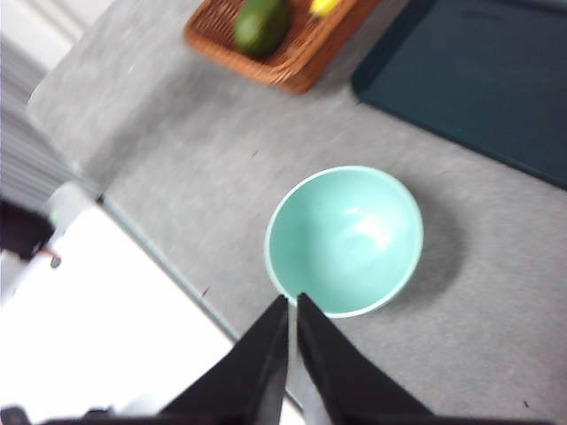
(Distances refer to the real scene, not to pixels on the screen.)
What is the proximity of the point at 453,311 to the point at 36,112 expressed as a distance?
705 millimetres

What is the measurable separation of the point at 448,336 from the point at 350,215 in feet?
0.40

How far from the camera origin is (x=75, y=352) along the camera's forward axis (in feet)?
1.41

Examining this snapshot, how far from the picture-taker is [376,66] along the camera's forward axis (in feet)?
1.36

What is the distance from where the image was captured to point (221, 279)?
0.39 metres

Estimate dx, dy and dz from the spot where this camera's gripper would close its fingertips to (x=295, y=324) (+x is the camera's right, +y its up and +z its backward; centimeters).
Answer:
(0.3, -6.8, -22.2)

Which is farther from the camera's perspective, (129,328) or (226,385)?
(129,328)

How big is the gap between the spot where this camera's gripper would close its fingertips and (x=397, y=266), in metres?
0.20

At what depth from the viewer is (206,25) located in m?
0.48

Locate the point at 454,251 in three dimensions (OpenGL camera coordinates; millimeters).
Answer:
(129, -32, -315)

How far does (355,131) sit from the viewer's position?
0.40 meters

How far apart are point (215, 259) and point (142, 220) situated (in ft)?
0.41

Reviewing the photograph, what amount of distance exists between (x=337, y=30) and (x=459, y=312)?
0.966ft

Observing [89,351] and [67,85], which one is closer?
[89,351]

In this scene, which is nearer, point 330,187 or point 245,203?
point 330,187

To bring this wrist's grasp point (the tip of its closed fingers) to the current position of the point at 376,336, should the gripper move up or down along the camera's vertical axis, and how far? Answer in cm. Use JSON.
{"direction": "down", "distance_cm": 6.8}

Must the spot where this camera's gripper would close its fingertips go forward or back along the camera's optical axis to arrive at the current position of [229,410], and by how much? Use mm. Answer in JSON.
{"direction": "back", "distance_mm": 56}

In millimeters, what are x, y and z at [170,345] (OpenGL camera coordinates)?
(-115, -129, -385)

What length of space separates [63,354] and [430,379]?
37.9 cm

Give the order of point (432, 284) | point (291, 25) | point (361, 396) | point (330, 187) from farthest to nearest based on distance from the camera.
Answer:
point (291, 25) → point (330, 187) → point (432, 284) → point (361, 396)

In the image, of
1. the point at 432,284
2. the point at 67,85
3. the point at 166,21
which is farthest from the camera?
the point at 67,85

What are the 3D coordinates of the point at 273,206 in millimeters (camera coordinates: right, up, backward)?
(-18, 5, -403)

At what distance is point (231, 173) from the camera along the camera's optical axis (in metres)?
0.44

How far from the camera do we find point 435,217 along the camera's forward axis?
33.3 cm

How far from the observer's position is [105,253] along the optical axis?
0.47m

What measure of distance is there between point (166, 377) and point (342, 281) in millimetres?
189

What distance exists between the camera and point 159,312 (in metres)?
0.41
